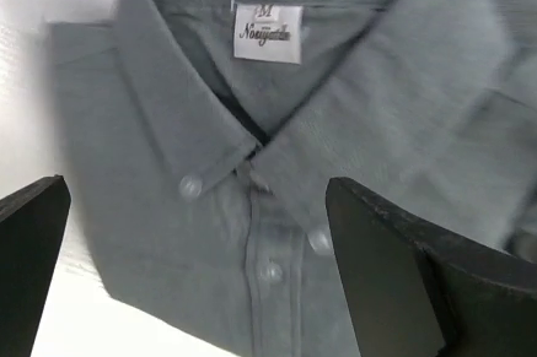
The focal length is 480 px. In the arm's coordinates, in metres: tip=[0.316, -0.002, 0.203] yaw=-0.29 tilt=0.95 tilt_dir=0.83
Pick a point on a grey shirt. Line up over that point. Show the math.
Grey shirt: at (445, 88)
Spot straight below the gripper: (52, 143)
Gap right in the image ≈ 0.099 m
Gap up in the image ≈ 0.031 m
Image right, in the arm's axes = (cos(yaw), sin(yaw)) = (cos(-0.29), sin(-0.29)) = (0.958, -0.286)
Image up, in the arm's axes = (-sin(yaw), cos(yaw)) = (0.286, 0.958)
Move = gap right × image right + gap up × image up = 0.099 × (0.958, -0.286) + 0.031 × (0.286, 0.958) = (0.104, 0.001) m
Target = tip + move = (0.316, -0.002) + (0.104, 0.001) = (0.420, -0.001) m
Length of the move = √(0.104² + 0.001²) = 0.104 m
Already lined up (within 0.02 m)? 0.104 ≥ 0.02, so no
